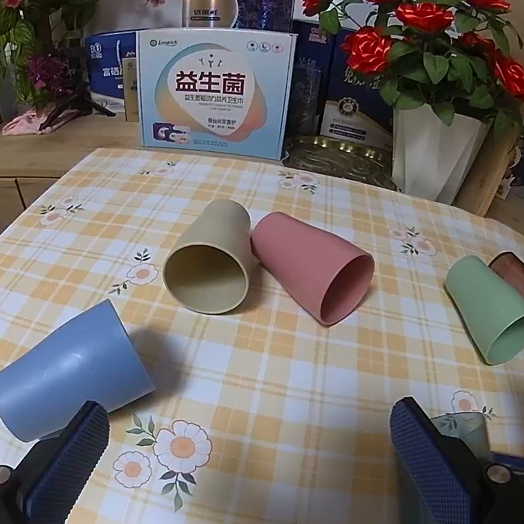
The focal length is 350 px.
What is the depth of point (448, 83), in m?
0.34
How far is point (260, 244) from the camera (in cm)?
32.3
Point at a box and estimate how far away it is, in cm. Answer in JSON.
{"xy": [213, 89], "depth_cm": 51.8}
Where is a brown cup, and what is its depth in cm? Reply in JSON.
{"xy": [506, 265], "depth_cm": 31.2}
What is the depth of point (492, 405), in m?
0.26
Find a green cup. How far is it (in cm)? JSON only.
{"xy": [500, 322], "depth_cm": 25.5}
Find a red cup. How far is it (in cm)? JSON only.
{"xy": [327, 273], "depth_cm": 26.5}
